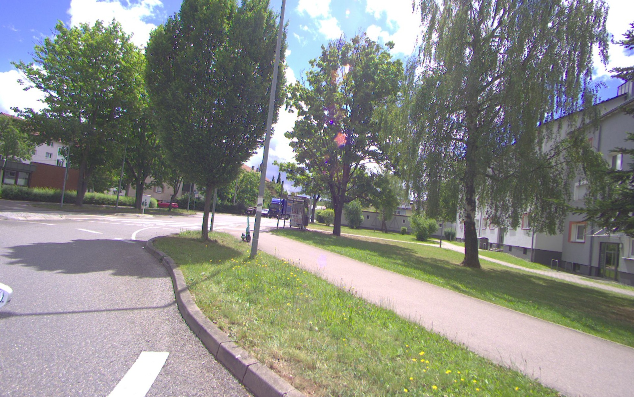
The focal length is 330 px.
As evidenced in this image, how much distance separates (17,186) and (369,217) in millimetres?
46934

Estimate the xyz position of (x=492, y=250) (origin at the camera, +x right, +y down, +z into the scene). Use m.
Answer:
(17.18, 4.12, 32.17)

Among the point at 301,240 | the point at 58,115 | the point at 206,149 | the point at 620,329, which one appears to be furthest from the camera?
the point at 58,115

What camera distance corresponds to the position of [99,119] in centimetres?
2922

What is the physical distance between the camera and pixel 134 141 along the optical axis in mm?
29853

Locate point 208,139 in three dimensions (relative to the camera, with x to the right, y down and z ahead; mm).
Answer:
(-3569, -2115, 10569)

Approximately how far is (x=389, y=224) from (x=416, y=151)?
142 feet

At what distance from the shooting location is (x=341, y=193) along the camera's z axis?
87.7 ft

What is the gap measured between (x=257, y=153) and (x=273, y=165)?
15218 mm

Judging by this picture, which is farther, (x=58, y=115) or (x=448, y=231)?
(x=448, y=231)

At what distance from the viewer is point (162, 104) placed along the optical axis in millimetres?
10894

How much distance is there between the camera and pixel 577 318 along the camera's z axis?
21.4 feet

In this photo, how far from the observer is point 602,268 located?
1977 centimetres

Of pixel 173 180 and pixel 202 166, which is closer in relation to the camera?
pixel 202 166

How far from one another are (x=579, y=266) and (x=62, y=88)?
44.2 m

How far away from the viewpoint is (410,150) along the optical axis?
57.8ft

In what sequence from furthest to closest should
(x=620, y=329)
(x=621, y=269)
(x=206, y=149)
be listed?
(x=621, y=269), (x=206, y=149), (x=620, y=329)

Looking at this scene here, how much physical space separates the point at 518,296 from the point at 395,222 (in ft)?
161

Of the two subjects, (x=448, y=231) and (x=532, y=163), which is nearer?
(x=532, y=163)

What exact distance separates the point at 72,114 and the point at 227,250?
1089 inches

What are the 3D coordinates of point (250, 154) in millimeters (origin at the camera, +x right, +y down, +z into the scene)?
(-2466, -1833, 11880)

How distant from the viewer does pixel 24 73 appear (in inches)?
1059

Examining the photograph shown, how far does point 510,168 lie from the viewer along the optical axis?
13308 millimetres
